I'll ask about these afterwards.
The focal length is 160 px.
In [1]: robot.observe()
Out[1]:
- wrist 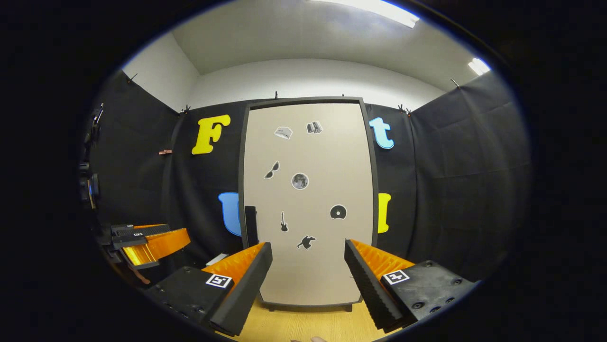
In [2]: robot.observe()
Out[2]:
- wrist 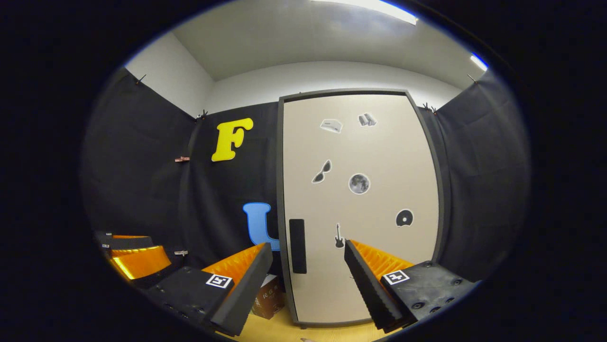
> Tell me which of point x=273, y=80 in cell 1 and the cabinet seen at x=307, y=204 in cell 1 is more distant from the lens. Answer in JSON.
{"answer": "point x=273, y=80 in cell 1"}
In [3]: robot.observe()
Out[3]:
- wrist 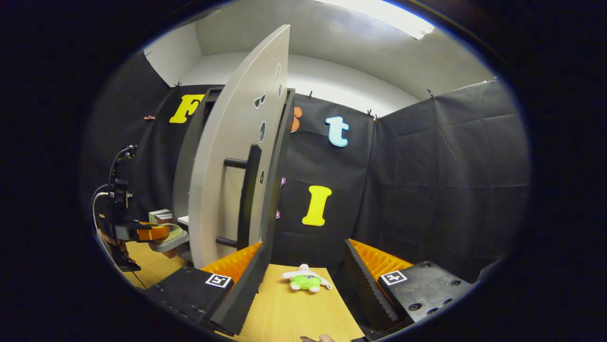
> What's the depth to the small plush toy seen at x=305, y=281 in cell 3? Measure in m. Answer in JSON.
{"answer_m": 0.55}
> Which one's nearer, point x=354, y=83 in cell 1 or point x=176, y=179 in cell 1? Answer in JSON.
{"answer": "point x=176, y=179 in cell 1"}
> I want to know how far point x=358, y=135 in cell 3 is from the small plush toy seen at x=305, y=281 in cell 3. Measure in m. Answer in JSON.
{"answer_m": 1.14}
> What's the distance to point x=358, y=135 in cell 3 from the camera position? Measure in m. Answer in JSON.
{"answer_m": 1.10}
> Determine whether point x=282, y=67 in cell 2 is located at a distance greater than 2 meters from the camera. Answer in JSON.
{"answer": false}
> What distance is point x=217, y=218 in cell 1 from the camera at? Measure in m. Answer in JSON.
{"answer_m": 0.80}
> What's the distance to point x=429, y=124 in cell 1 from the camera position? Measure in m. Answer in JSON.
{"answer_m": 0.78}
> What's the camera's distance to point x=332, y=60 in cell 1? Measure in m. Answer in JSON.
{"answer_m": 1.10}
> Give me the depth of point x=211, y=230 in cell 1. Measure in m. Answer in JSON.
{"answer_m": 0.79}
